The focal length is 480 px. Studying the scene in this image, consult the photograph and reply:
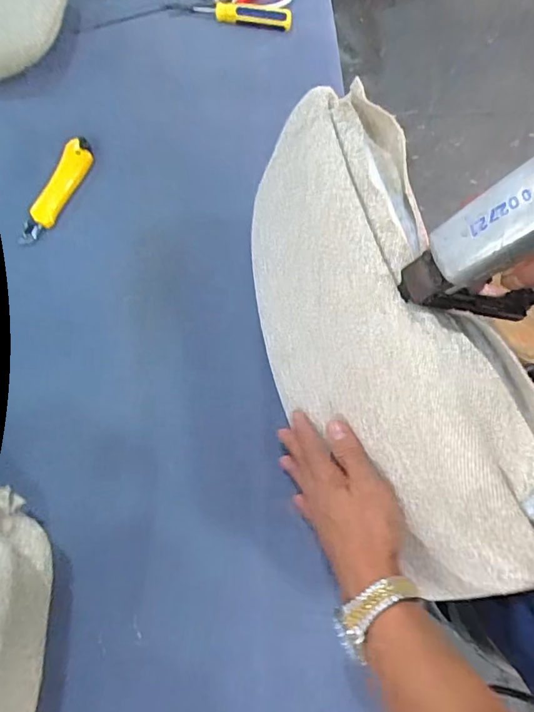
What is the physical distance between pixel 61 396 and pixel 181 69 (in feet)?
1.684

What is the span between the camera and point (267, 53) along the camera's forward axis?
75.1cm

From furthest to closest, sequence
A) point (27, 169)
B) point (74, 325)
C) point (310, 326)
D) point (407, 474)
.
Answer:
1. point (27, 169)
2. point (74, 325)
3. point (310, 326)
4. point (407, 474)

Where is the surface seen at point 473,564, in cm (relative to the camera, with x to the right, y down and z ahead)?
(14.0, 14.2, 33.0)

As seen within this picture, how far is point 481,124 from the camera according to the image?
1.655 metres

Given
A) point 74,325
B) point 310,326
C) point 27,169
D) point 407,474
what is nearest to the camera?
point 407,474

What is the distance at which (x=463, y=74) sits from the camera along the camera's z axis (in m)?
1.675

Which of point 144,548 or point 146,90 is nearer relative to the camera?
point 144,548

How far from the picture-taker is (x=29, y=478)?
1.598ft

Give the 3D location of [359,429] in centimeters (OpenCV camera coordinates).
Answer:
(7.4, 5.9, 38.7)

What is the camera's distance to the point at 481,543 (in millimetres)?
319

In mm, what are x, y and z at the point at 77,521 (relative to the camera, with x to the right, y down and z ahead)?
(-185, 162, 473)

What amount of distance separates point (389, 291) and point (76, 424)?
0.363 m

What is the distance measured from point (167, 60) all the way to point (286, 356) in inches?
20.70

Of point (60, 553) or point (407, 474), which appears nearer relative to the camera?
point (407, 474)

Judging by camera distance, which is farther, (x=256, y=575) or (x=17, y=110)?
(x=17, y=110)

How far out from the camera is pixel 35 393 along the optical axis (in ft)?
1.766

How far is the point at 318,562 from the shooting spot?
18.06 inches

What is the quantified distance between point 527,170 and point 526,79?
1.893 m

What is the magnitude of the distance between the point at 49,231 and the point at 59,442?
265mm

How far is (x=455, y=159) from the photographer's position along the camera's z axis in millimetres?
1635

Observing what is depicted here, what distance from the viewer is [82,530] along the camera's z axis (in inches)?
18.52

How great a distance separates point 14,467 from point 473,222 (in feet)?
1.548
